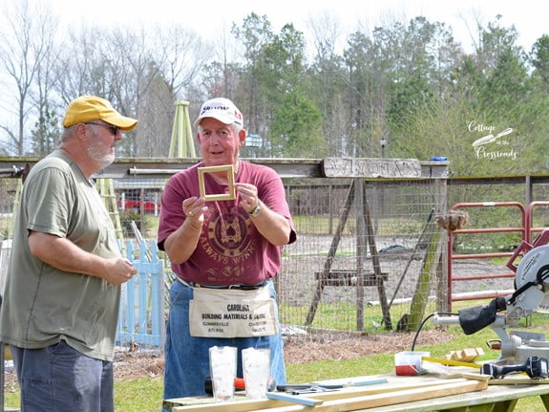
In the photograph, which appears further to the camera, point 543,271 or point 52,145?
point 52,145

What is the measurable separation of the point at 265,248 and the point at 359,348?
5.17 metres

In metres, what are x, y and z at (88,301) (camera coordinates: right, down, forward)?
(-0.74, 0.38, 3.47)

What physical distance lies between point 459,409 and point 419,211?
6576 mm

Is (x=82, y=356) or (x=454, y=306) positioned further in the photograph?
(x=454, y=306)

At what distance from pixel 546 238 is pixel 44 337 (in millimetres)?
2360

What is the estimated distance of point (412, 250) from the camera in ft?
33.3

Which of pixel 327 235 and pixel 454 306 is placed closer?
pixel 327 235

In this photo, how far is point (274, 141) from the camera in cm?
4366

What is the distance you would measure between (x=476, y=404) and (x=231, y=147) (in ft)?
4.75

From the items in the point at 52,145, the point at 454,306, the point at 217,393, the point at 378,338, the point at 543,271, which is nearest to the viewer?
the point at 217,393

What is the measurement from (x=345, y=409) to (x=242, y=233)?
99cm

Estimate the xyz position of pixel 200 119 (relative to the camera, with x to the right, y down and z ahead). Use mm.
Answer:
(-312, -369, 3712)

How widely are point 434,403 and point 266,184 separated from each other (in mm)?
1207

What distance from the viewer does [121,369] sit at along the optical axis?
25.1 feet

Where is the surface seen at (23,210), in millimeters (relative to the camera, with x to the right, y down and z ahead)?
(-989, 19, 3444)

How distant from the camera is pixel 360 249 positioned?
9.43 metres

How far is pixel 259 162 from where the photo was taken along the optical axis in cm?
845

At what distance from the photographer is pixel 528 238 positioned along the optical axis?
11.6 metres

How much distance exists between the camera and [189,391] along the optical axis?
381cm

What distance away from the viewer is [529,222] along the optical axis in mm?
11497

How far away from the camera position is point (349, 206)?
30.8 feet

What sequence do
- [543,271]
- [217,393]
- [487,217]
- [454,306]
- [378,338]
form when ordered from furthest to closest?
[487,217]
[454,306]
[378,338]
[543,271]
[217,393]
